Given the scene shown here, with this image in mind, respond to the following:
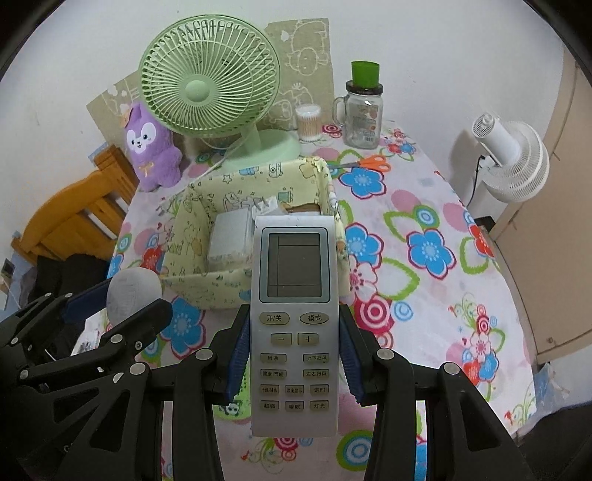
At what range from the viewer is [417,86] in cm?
41.7

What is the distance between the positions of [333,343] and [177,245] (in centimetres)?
22.0

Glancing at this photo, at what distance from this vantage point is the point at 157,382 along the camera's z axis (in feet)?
0.20

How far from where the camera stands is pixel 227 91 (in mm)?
235

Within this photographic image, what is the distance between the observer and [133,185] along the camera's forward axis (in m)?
0.49

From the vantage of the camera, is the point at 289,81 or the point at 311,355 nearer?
the point at 311,355

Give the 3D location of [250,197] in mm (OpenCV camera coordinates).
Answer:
(-62, -80, 313)

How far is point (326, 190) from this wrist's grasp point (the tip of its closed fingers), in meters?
0.17

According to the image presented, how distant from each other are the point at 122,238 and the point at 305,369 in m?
0.50

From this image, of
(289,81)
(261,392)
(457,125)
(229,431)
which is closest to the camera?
(261,392)

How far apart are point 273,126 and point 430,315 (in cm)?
52.0

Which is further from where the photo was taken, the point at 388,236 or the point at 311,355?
the point at 388,236

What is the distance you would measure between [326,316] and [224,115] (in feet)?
1.00

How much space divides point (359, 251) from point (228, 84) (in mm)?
290

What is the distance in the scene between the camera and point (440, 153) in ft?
2.01

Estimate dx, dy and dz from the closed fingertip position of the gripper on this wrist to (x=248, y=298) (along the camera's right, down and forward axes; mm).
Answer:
(-52, 14, 120)

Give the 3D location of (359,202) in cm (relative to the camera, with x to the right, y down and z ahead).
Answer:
(10.7, -8.2, 35.5)

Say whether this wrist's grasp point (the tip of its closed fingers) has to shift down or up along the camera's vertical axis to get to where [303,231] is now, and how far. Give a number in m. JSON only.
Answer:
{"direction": "up", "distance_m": 0.048}

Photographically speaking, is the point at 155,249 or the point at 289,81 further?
the point at 289,81

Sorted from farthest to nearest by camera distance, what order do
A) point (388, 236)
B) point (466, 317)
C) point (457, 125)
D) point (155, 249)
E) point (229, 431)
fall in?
point (457, 125) > point (155, 249) > point (388, 236) > point (466, 317) > point (229, 431)

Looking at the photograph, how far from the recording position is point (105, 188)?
1.524ft

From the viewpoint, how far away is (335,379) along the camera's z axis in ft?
0.32

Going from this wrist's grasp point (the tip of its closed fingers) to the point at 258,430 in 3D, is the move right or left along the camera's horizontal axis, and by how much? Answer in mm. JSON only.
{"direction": "left", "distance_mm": 19}

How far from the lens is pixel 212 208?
324mm

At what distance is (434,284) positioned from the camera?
265mm

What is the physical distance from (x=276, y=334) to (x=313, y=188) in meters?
0.24

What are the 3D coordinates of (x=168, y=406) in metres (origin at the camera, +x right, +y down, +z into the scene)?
(-0.171, 0.209, 0.223)
